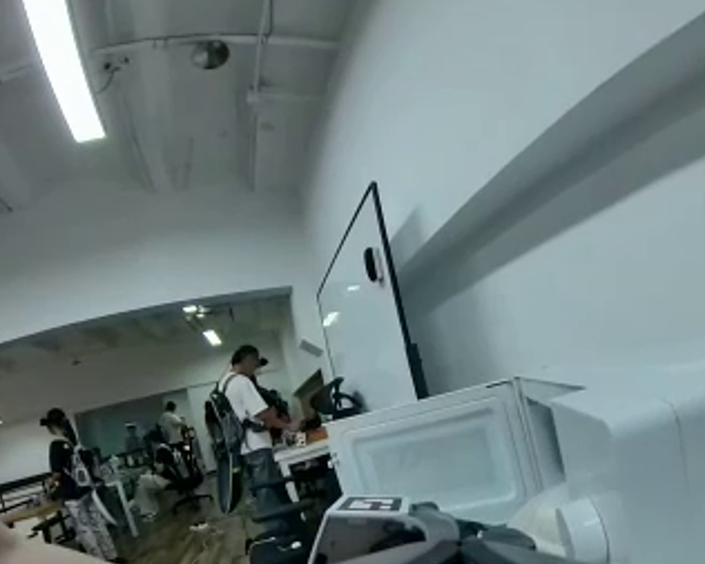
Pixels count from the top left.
Question: depth of the spot at pixel (181,197)
Answer: Approximately 3.27 m.

Question: depth of the spot at pixel (344,507)
Answer: Approximately 0.24 m.

Question: Quick one: depth of the spot at pixel (219,302)?
Answer: Approximately 3.12 m.

Question: Is the spot at pixel (302,284) less than 2 m out from the lens? (yes/no)
Answer: No.

Question: I want to know how far the spot at pixel (152,406) is from the camera.
Answer: Approximately 4.23 m.

Question: distance from the spot at pixel (302,284) to the spot at pixel (181,197)?
Answer: Approximately 1.42 m.

Question: Calculate the distance from the spot at pixel (344,507) to the spot at pixel (355,117).
Answer: Approximately 1.88 m.

